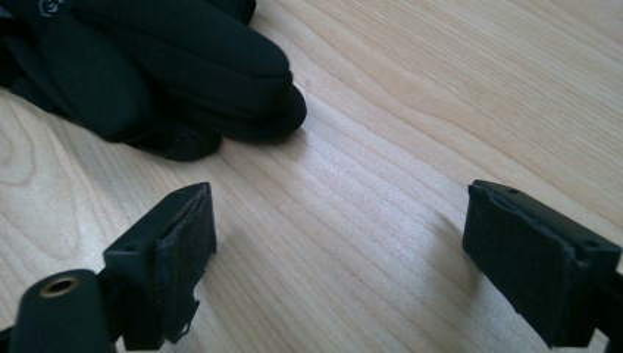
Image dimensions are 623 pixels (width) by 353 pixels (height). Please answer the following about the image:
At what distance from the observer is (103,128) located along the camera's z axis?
0.320 feet

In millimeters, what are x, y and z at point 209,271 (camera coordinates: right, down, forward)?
(-32, 30, 99)

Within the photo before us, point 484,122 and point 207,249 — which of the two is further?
point 484,122

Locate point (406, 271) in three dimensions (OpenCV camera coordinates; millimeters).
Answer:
(30, 30, 100)

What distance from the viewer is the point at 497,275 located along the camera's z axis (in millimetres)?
76

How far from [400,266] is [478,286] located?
2.4 cm

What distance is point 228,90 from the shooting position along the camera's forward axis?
0.340 feet

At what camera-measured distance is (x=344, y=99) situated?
0.13 m

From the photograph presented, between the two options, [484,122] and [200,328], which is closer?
[200,328]

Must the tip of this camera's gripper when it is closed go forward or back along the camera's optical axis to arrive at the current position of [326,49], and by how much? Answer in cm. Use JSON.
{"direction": "forward", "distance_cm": 3.2}

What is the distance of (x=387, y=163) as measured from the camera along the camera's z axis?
11.7cm

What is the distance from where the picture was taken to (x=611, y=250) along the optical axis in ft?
0.18

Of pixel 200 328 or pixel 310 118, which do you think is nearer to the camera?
pixel 200 328

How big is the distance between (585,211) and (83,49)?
17.5 centimetres

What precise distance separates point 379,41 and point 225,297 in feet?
0.41

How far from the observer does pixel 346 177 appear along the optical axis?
0.12 m

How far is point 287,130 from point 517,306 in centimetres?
8.4

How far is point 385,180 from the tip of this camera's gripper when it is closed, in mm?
19

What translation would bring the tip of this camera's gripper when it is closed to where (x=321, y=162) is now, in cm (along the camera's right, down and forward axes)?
(-0.5, -1.2, 0.5)

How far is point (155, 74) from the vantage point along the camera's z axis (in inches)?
4.10

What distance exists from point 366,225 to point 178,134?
0.07 meters

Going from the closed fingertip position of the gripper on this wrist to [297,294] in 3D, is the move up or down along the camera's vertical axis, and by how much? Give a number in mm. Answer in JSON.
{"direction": "down", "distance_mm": 29}

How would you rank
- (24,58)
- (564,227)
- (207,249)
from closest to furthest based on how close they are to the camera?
(564,227), (207,249), (24,58)

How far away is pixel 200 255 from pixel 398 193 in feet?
0.22

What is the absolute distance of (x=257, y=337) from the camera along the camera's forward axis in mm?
91

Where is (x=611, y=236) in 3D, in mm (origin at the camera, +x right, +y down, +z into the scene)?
(101, 20, 106)

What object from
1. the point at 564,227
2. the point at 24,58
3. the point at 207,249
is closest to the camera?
the point at 564,227
